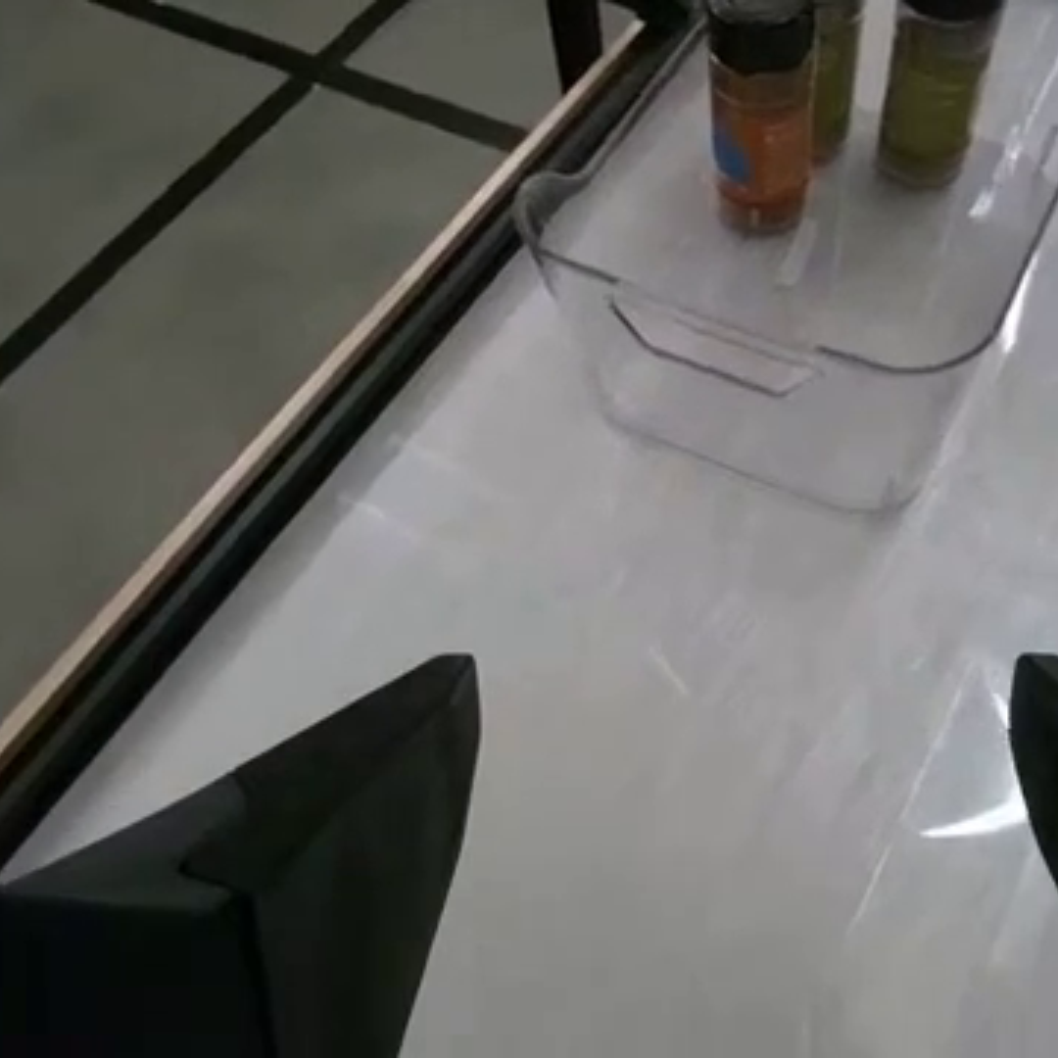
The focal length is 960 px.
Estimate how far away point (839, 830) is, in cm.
32.3
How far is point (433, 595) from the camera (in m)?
0.38
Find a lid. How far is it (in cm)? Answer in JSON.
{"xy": [768, 45], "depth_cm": 37.1}
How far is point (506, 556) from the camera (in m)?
0.38
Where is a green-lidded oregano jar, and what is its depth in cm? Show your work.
Location: (918, 136)
Edges: (889, 83), (976, 96)
Size in the image = sqrt((976 - 889)^2 + (96 - 83)^2) = 88 px
Real size: about 3.9 cm
Depth = focal length * real size / size in the image = 960 * 3.9 / 88 = 42.5 cm
